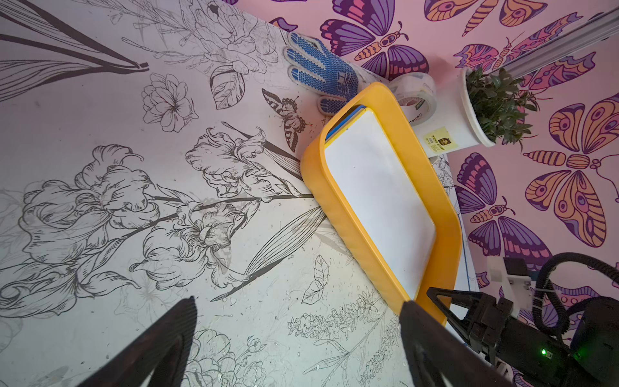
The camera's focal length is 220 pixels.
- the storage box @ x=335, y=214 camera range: 303 mm.
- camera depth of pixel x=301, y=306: 288 mm.
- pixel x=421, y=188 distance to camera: 462 mm.
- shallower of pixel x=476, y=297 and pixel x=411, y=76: Pixel x=476, y=297.
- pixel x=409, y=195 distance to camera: 458 mm.
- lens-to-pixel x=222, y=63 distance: 293 mm.
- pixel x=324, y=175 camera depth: 265 mm.
